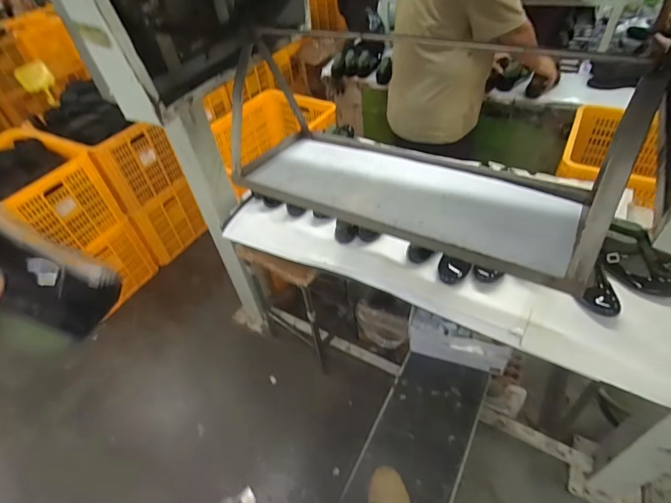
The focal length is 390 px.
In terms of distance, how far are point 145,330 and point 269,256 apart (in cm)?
97.3

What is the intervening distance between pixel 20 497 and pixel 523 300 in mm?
1802

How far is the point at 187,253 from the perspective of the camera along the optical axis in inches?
85.03

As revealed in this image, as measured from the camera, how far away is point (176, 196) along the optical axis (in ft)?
6.888

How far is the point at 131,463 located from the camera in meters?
1.511

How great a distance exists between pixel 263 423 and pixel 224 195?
859 millimetres

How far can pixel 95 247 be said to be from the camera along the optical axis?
5.957ft

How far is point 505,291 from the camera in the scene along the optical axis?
97.6 centimetres

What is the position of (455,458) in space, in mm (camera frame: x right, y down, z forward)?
(326, 563, 1078)

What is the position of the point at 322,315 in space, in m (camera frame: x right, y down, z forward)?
(-0.059, 0.292, 1.793)

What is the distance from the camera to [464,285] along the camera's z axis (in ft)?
3.327

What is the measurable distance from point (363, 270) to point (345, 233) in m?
0.115

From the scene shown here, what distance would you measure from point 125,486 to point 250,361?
0.627m

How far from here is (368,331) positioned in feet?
5.118

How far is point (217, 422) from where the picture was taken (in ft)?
5.070

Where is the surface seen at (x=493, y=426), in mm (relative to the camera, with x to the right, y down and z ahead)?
(536, 594, 1346)

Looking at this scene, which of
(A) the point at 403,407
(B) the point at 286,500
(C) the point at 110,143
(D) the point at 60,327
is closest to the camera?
(D) the point at 60,327

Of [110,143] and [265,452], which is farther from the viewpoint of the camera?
[110,143]

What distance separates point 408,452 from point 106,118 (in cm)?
177.6

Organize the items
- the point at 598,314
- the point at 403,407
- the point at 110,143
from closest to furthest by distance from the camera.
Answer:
the point at 598,314 < the point at 403,407 < the point at 110,143

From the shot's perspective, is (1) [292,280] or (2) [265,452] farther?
(2) [265,452]

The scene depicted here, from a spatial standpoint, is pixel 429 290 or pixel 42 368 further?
pixel 42 368

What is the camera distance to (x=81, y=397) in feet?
5.467
